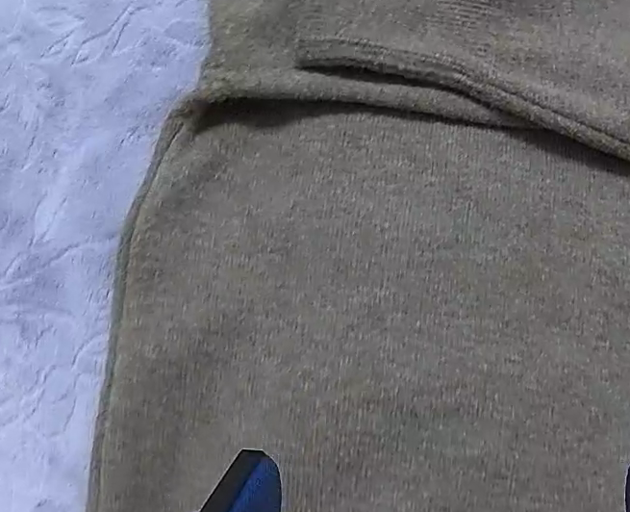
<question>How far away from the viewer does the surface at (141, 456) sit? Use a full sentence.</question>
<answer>The camera's distance to the surface at (141, 456) comes out to 19.5 centimetres.</answer>
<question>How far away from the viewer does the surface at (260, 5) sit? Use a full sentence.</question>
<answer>The camera's distance to the surface at (260, 5) comes out to 22.9 centimetres.</answer>
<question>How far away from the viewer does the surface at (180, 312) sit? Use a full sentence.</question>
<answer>The camera's distance to the surface at (180, 312) comes out to 20.8 centimetres.</answer>
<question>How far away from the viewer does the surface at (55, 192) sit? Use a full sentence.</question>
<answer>The camera's distance to the surface at (55, 192) comes out to 23.0 centimetres.</answer>
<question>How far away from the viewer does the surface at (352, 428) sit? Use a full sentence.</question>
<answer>The camera's distance to the surface at (352, 428) comes out to 18.8 centimetres.</answer>
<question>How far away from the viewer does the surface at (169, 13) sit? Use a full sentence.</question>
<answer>The camera's distance to the surface at (169, 13) comes out to 24.6 centimetres.</answer>
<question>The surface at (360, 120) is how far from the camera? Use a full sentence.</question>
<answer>Along the camera's viewing axis, the surface at (360, 120) is 21.9 centimetres out.</answer>
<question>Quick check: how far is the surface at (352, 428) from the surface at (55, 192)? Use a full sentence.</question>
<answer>The distance from the surface at (352, 428) to the surface at (55, 192) is 15.3 centimetres.</answer>
